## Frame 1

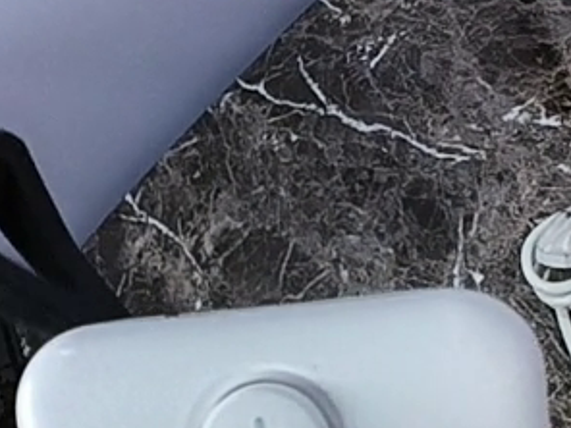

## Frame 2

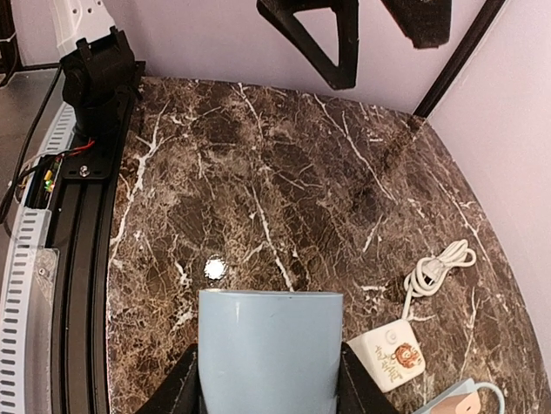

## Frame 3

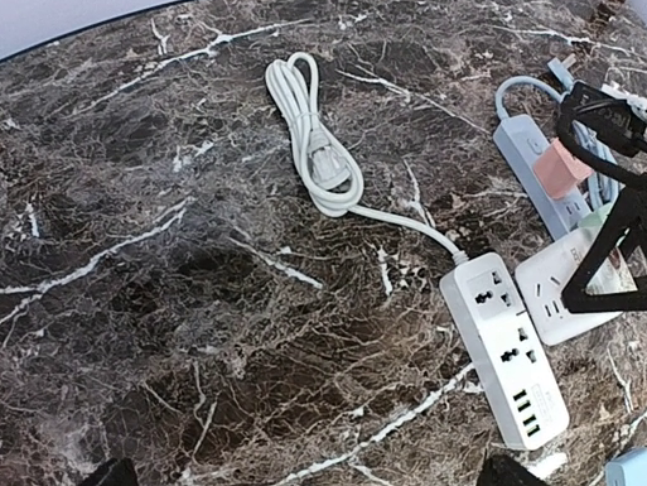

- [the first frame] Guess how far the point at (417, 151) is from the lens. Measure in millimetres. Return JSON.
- {"answer_mm": 484}
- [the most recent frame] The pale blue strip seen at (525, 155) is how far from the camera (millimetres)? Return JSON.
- {"answer_mm": 379}
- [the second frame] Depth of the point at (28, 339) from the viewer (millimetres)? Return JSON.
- {"answer_mm": 203}
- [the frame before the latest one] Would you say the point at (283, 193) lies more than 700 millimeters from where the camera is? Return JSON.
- {"answer": false}
